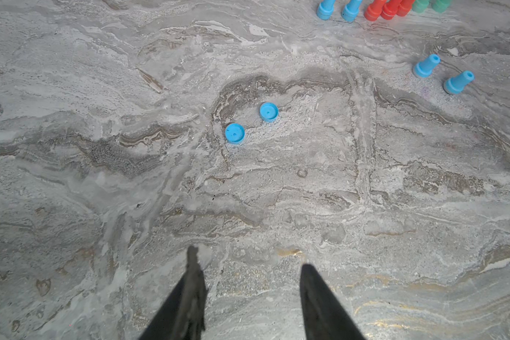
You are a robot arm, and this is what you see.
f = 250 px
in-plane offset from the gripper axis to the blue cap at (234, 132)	left by 0.024 m and down by 0.051 m
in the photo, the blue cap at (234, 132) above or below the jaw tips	above
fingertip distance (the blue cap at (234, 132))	0.242 m
